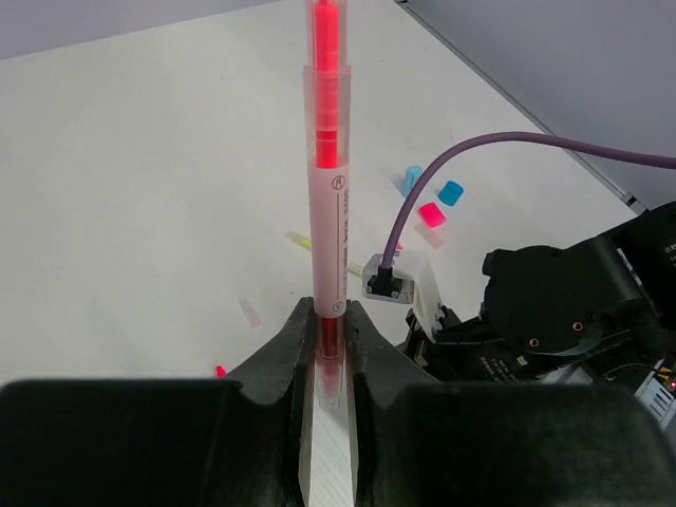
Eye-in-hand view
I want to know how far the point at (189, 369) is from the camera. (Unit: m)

0.401 metres.

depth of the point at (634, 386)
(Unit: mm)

491 millimetres.

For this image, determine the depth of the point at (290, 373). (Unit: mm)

83 millimetres.

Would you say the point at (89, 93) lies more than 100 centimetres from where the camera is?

No.

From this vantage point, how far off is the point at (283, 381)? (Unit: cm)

7.7 centimetres.

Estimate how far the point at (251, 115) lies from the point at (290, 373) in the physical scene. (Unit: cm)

56.5 centimetres.

